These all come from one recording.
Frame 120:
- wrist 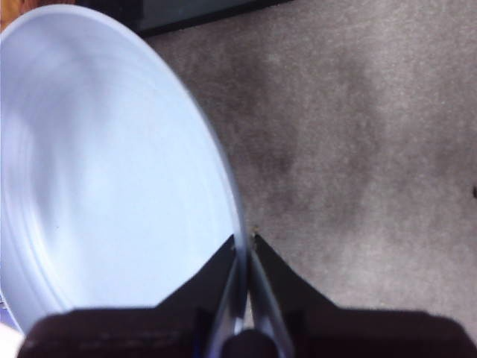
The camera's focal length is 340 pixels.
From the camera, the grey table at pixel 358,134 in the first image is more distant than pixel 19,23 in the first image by 4 centimeters.
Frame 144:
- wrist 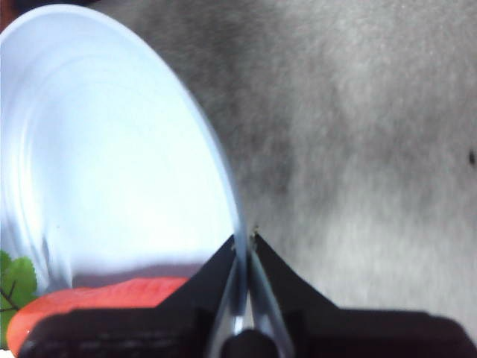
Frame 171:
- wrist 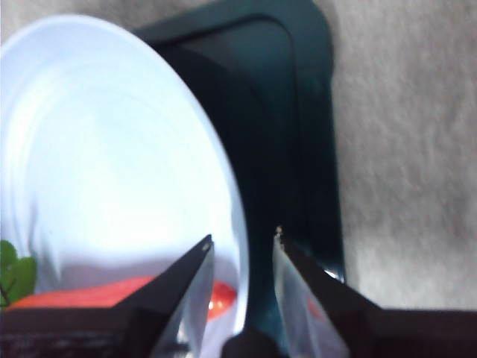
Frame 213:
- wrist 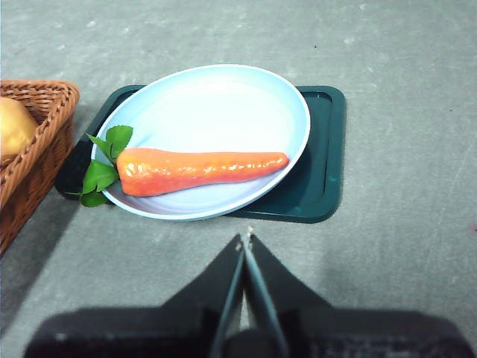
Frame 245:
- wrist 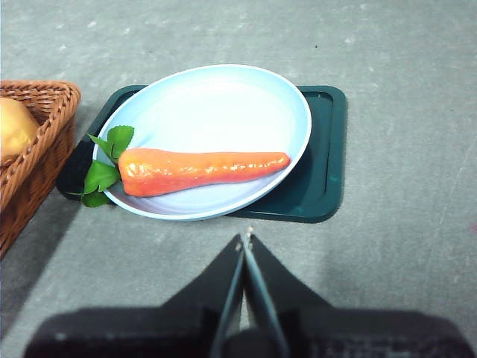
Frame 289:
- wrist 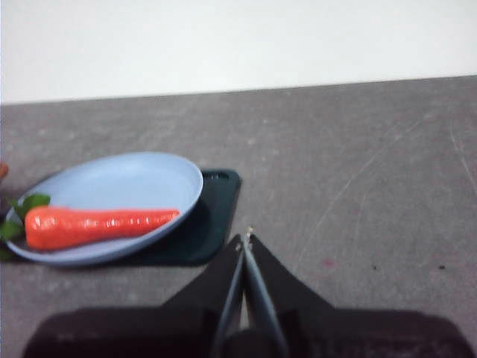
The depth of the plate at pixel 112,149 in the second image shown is 17 centimeters.
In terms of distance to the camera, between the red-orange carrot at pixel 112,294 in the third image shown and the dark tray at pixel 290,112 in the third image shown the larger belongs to the red-orange carrot.
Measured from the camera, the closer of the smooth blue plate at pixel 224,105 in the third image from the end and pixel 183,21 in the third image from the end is the smooth blue plate at pixel 224,105 in the third image from the end.
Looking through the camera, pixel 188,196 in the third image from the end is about 29 centimeters away.
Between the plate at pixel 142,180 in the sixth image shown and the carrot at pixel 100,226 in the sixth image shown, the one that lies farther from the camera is the plate.
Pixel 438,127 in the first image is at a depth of 17 centimeters.
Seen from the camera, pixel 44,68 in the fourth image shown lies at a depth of 49 centimeters.
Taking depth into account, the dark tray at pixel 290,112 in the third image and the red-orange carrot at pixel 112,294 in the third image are 11 centimeters apart.
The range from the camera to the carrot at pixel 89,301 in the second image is 17 centimeters.
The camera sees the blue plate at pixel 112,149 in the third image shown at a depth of 17 centimeters.
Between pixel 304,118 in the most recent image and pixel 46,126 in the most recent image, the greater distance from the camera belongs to pixel 46,126 in the most recent image.
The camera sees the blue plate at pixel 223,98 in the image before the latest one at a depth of 36 centimeters.
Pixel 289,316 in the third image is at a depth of 11 centimeters.
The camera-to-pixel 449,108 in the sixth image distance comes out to 55 centimeters.
